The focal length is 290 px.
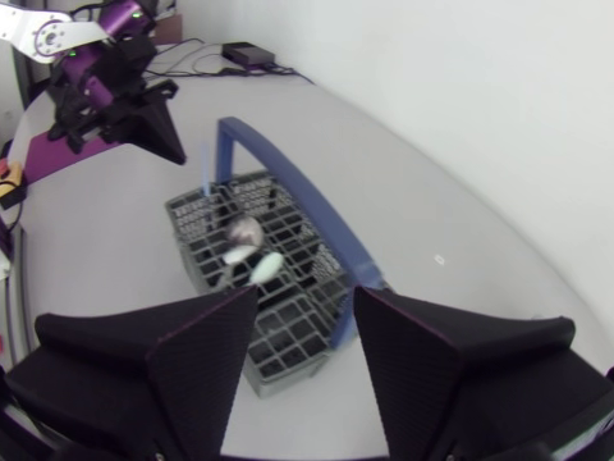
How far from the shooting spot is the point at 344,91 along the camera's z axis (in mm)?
825

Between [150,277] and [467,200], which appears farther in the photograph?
[467,200]

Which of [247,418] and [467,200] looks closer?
[247,418]

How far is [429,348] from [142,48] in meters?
0.320

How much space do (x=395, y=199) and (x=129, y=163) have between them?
0.539 m

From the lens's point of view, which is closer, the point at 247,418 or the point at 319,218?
the point at 319,218

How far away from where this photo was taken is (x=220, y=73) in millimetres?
852

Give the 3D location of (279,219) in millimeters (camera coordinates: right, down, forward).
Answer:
(-28, -11, 298)

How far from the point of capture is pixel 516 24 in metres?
0.364

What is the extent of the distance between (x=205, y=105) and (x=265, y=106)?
0.165 meters

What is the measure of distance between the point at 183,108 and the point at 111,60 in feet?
1.678

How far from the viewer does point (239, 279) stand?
25.1 centimetres

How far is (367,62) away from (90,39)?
0.714 meters

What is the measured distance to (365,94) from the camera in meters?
0.770

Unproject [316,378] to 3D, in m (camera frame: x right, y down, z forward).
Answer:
(0.011, 0.172, 0.308)

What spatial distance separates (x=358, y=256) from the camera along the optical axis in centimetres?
17.0

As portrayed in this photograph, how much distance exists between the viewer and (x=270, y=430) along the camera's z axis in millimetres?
258

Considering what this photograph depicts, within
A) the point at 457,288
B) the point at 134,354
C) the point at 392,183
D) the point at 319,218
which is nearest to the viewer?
the point at 134,354

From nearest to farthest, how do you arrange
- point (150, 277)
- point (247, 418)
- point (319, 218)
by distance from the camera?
point (319, 218)
point (247, 418)
point (150, 277)

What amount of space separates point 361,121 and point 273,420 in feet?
2.412

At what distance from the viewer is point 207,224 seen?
29.4 centimetres

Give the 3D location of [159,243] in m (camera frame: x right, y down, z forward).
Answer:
(-0.218, 0.022, 0.392)

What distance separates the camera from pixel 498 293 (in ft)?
1.403
